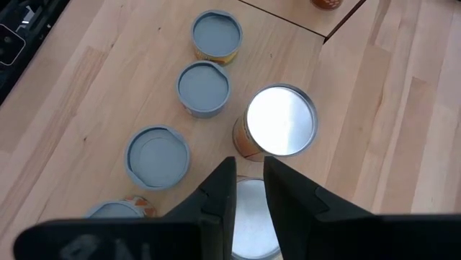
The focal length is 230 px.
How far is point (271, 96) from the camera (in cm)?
21.5
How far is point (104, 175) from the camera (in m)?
0.316
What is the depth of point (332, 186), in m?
0.350
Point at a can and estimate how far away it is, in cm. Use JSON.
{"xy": [274, 131], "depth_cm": 20.9}
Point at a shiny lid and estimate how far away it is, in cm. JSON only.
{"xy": [255, 243], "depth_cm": 19.0}
